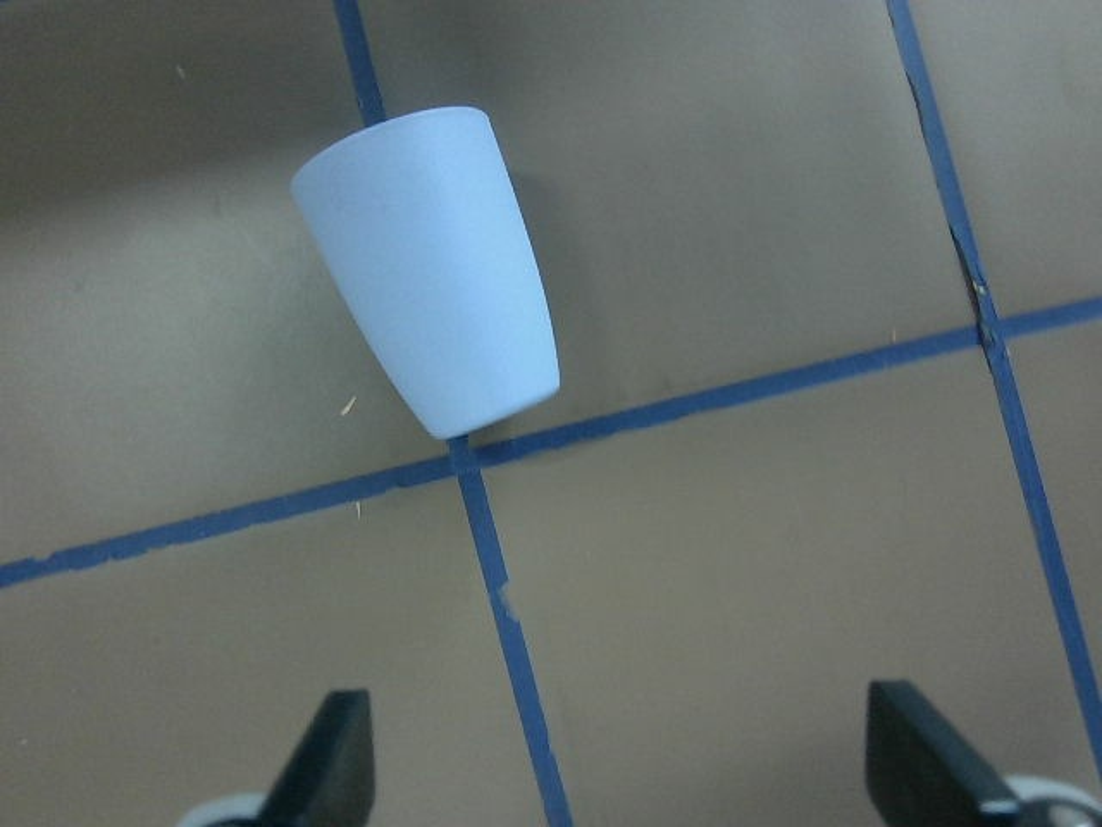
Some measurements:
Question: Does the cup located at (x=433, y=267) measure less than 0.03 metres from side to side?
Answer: no

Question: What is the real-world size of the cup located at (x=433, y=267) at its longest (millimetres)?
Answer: 106 millimetres

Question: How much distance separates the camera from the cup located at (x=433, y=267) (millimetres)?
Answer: 273 millimetres

